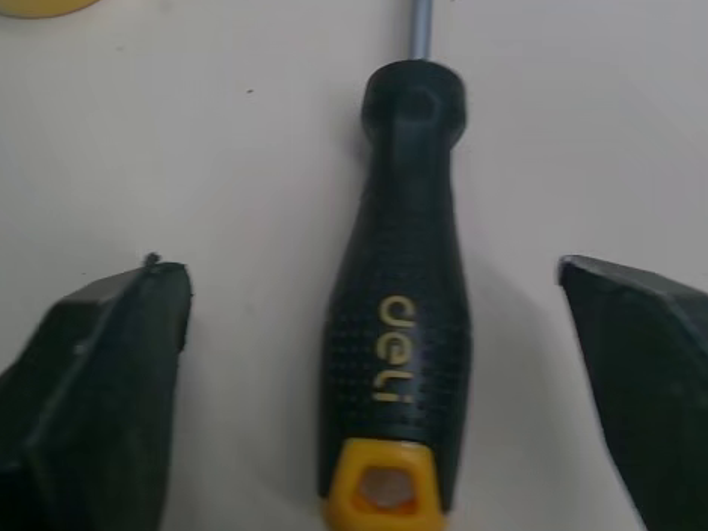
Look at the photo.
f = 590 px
Which is at less depth: the loose black screwdriver seen at (403, 293) or the spot at pixel (106, 329)?
The spot at pixel (106, 329)

How far back from the lens is the spot at pixel (68, 62)? A rough figure will do.
About 129 mm

What depth would a depth sensor at the camera report for the spot at pixel (209, 302)? A rough figure will do.
About 111 mm

What's the camera's distance to the spot at pixel (373, 224)? A rough figure will do.
About 99 mm

the spot at pixel (325, 447) further than 50 mm from cam
(yes/no)
Yes

